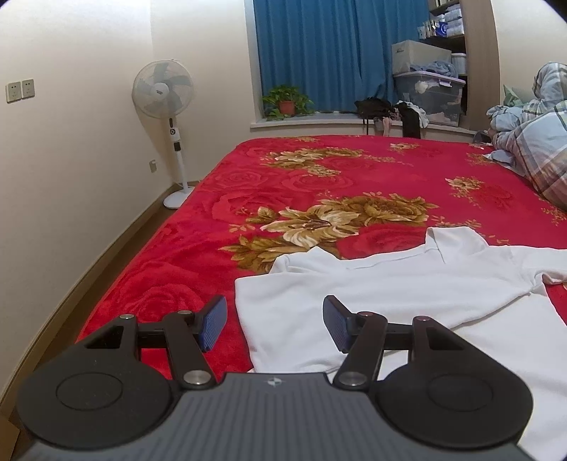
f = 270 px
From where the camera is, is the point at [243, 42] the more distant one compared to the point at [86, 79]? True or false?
true
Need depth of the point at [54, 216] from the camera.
0.923 m
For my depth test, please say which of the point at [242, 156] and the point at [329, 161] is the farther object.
the point at [242, 156]
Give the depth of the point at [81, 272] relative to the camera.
1.115 m
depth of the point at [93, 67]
1.026 m
